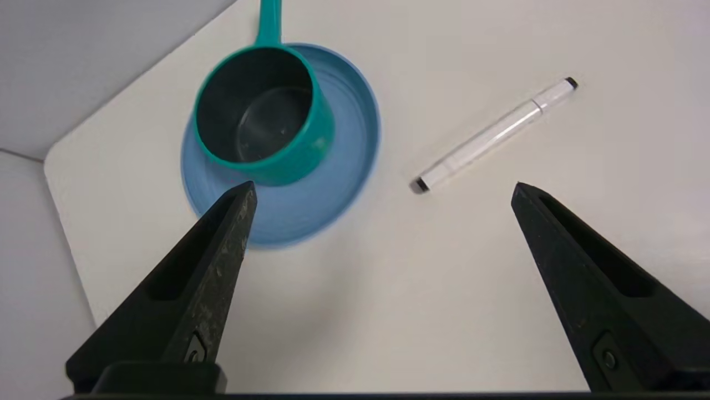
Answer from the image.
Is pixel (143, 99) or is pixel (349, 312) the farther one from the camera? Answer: I'd go with pixel (143, 99).
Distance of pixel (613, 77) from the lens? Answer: Roughly 29.5 cm from the viewpoint.
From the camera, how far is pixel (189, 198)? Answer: Close to 34.5 cm.
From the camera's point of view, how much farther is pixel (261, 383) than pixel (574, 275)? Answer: Something like 22.6 cm.
